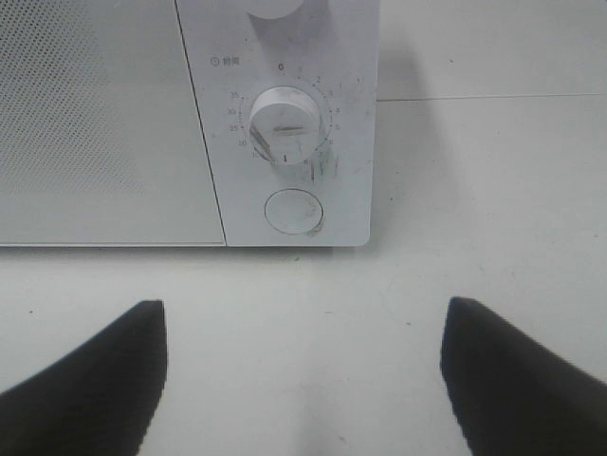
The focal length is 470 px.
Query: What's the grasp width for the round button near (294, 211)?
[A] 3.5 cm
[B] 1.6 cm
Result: [A]
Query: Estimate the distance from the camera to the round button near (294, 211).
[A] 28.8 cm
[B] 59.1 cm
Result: [A]
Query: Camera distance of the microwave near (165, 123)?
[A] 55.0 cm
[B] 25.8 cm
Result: [B]
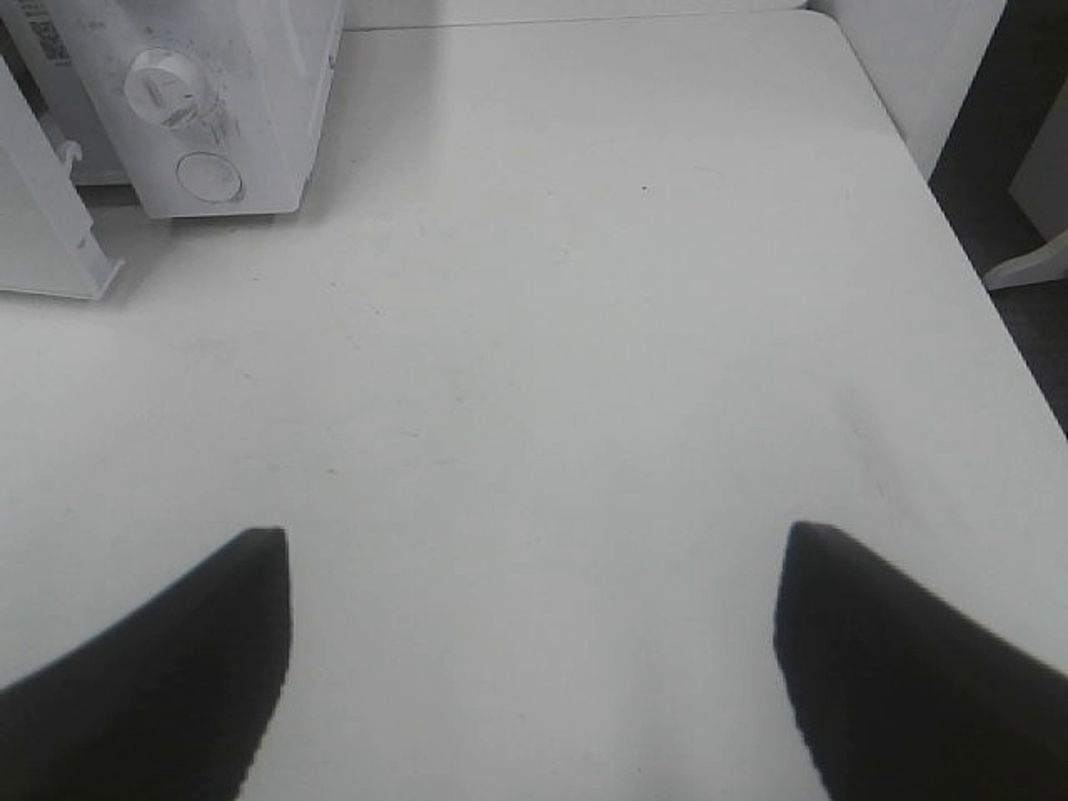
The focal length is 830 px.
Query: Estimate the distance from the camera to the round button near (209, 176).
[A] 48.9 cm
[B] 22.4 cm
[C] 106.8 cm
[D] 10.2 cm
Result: [A]
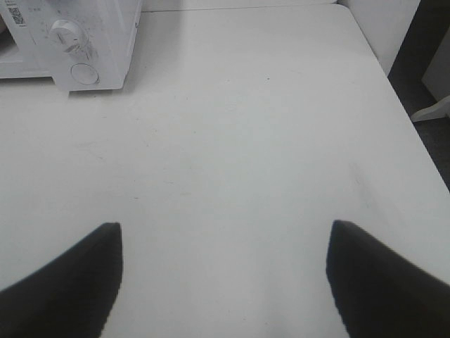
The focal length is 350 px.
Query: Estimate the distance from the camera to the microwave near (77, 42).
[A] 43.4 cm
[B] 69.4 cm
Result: [A]
